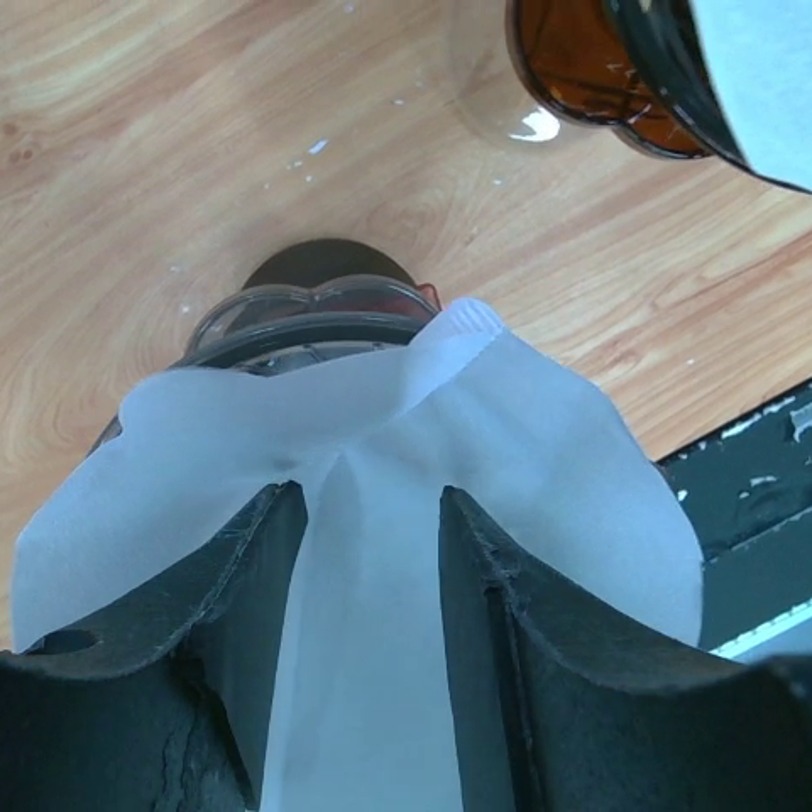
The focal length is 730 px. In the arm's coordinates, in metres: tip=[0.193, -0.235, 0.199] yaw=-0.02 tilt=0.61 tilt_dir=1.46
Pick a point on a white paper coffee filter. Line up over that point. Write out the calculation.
White paper coffee filter: pixel (384, 457)
Going straight down, the gripper lands at: (363, 498)
Gap right in the picture ≈ 0.004 m
Gap up in the picture ≈ 0.008 m
Picture right, in the arm's axes = (cos(yaw), sin(yaw)) = (cos(-0.02), sin(-0.02)) = (1.000, -0.020)
Picture up, in the arm's axes = (-sin(yaw), cos(yaw)) = (0.020, 1.000)
Move = gap right · picture right + gap up · picture up = 0.004 · (1.000, -0.020) + 0.008 · (0.020, 1.000) = (0.004, 0.008) m
Goal = tip + move = (0.193, -0.235) + (0.004, 0.008) = (0.197, -0.227) m
Distance to move = √(0.004² + 0.008²) = 0.009 m
Lined up before the move (within 0.02 m)? 0.009 < 0.02, so yes
